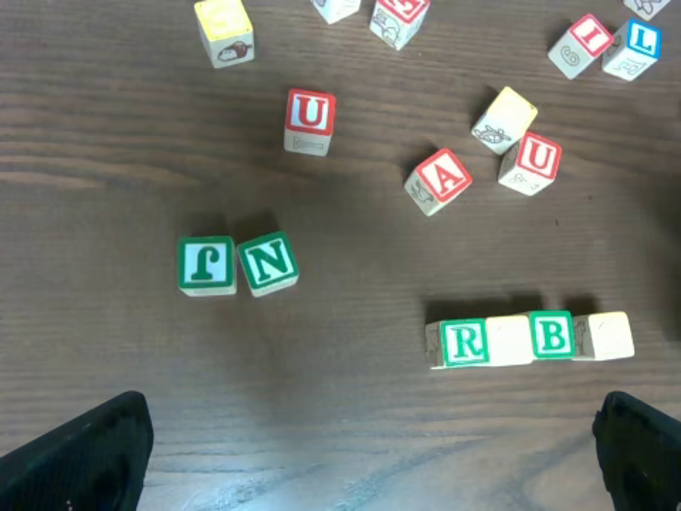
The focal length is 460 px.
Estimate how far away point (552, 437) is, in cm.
31.0
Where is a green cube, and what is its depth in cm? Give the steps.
Position in the image: (206, 267)
Edge pixels: (207, 237), (207, 295)
Size in the image = 295 - 237 = 58 px
Actual size ≈ 3.3 cm
Distance from the camera = focal length * actual size / size in the image = 460 * 3.3 / 58 = 26.2 cm
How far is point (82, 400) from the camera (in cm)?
26.0
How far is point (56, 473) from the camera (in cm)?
7.0
